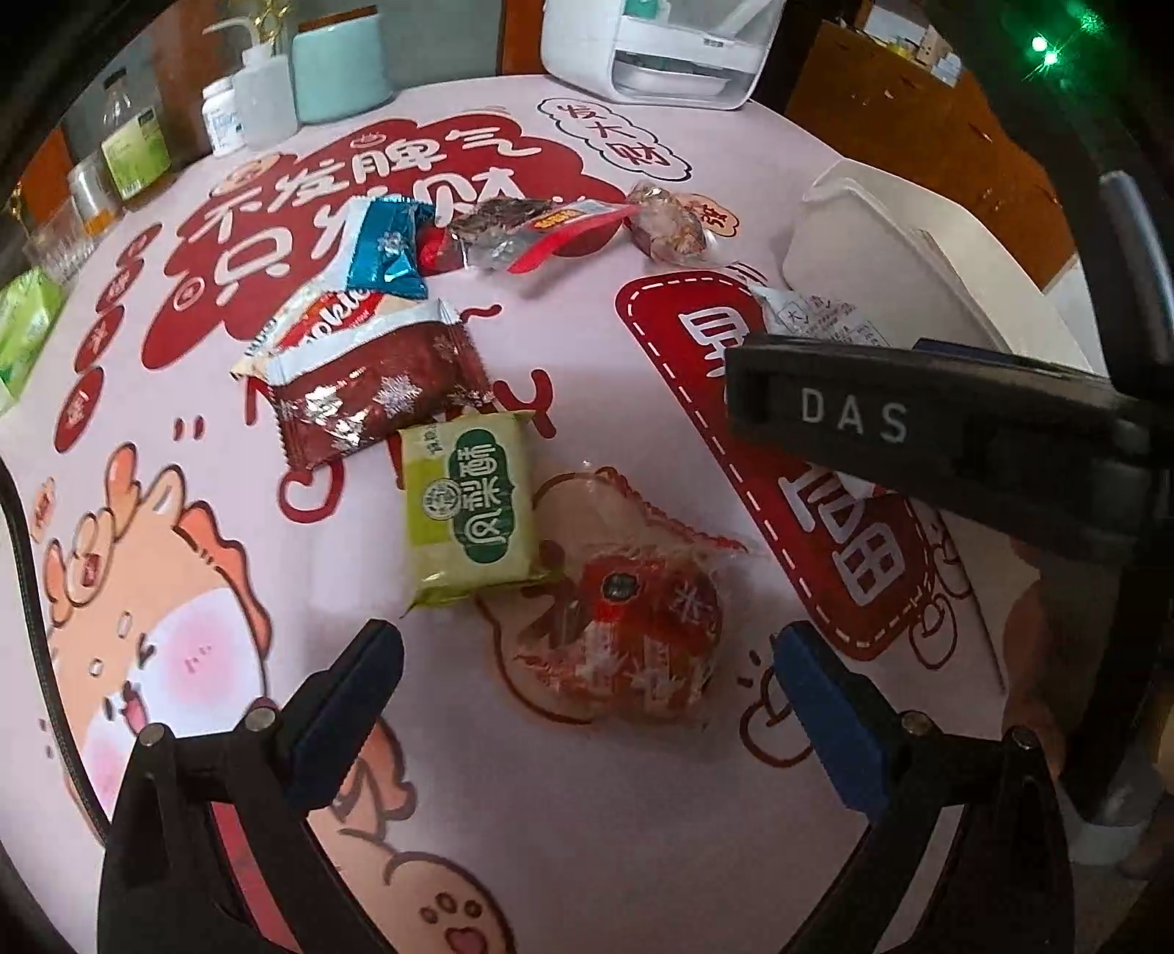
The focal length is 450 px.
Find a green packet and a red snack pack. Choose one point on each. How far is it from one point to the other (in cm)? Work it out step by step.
Green packet: at (467, 475), depth ≈ 13.7 cm
Red snack pack: at (348, 389), depth ≈ 14.3 cm
Difference in the image plane ≈ 5.7 cm
Depth difference = 14.3 − 13.7 = 0.6 cm
Total distance = √(difference in the image plane² + depth difference²) = √(5.7² + 0.6²) = 5.7 cm
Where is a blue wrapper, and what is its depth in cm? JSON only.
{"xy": [385, 266], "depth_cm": 17.1}
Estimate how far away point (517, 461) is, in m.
0.140
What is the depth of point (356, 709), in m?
0.081
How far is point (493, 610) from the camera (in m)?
0.138
